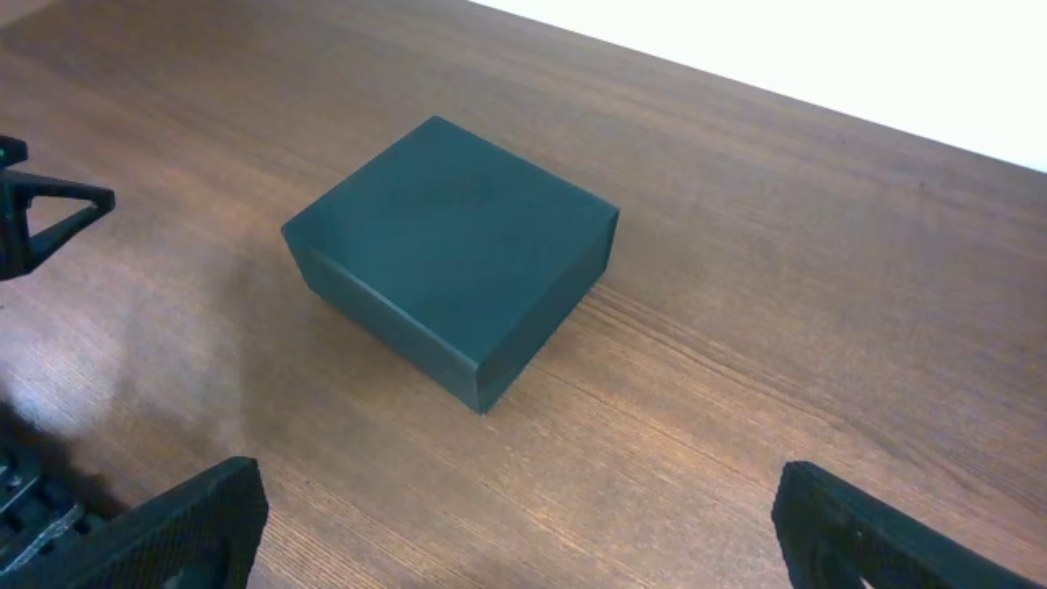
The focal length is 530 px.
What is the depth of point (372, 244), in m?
0.41
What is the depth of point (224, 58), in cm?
70.7
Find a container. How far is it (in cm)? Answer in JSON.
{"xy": [450, 246], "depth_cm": 40.9}
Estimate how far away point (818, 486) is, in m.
0.08
